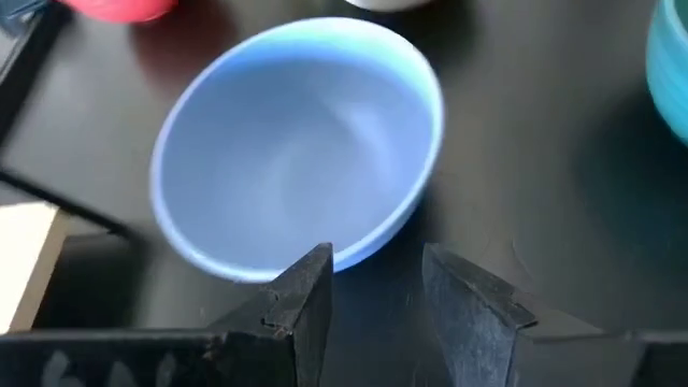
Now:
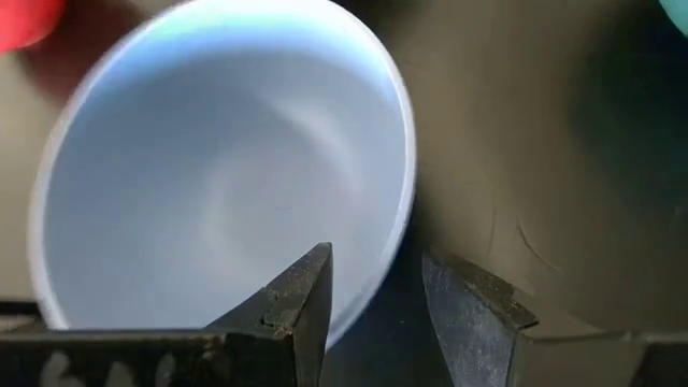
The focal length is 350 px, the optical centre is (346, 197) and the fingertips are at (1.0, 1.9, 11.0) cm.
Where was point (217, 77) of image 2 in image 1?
[301, 79]
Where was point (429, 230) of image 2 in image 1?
[434, 228]
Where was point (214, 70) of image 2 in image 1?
[300, 72]
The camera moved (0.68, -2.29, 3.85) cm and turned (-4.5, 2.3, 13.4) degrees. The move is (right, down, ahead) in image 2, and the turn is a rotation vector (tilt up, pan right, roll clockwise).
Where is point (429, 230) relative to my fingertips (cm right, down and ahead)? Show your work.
Match in image 1: (434, 228)
Lens distortion: small
Corrected for the turn = (434, 228) rotated by (4.5, -2.3, -13.4) degrees = (421, 181)
Parallax in y = 181 − 230 = -49 px
Pixels from centre = 181 − 197 = -16 px
Depth = (focal length × move down − pixels from centre × move ahead) / parallax = (350 × (-2.29) − (-16) × 3.85) / (-49) = (-801.5 − (-61.6)) / (-49) = -739.9 / (-49) = 15.1 cm
Right of the camera = (x − centre x) × depth / focal length = (429 − 346) × 15.1 / 350 = 3.6 cm
Down from the camera = (y − centre y) × depth / focal length = (230 − 197) × 15.1 / 350 = 1.4 cm
From the fingertips = (right, down, depth) − fingertips = (3.6, 1.4, 15.1) − (1.0, 1.9, 11.0) = (2.6, -0.5, 4.1) cm
Would the fingertips close on that exact spot? no
